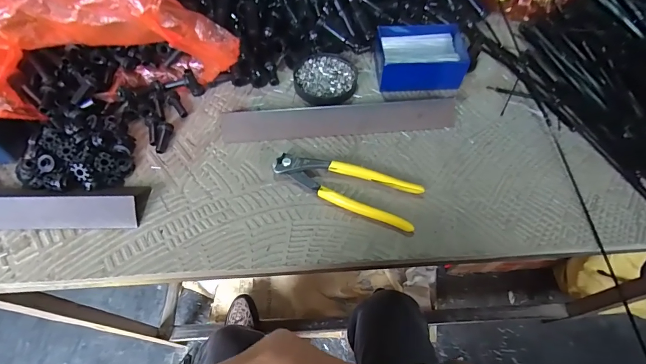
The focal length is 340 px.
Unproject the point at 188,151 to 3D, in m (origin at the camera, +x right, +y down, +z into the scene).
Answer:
(-0.162, -0.037, 0.413)

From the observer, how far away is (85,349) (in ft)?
3.432

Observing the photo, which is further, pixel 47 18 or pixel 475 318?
pixel 475 318

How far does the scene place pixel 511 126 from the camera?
17.31 inches

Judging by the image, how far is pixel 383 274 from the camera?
110.6 cm

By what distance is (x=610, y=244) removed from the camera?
358mm

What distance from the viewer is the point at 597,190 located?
388 millimetres

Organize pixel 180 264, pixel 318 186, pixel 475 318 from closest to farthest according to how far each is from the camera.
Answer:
pixel 180 264 < pixel 318 186 < pixel 475 318

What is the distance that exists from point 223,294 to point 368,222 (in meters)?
0.775

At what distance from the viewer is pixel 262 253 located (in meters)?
0.346

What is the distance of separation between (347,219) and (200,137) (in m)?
0.209

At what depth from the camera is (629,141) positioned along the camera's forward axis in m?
0.413

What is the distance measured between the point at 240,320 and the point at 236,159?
622mm

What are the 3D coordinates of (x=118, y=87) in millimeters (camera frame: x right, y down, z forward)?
(-263, -121, 442)

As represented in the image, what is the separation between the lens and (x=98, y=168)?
37.6 cm

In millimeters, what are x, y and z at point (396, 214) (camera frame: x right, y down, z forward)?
(78, 35, 365)

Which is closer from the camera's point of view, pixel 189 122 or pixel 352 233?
pixel 352 233

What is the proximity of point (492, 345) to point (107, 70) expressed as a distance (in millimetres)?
1169

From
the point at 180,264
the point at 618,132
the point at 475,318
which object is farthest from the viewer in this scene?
the point at 475,318

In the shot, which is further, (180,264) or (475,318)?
(475,318)

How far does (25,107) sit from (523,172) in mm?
574

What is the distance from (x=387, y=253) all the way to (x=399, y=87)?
0.237 metres

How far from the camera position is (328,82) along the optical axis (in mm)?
468
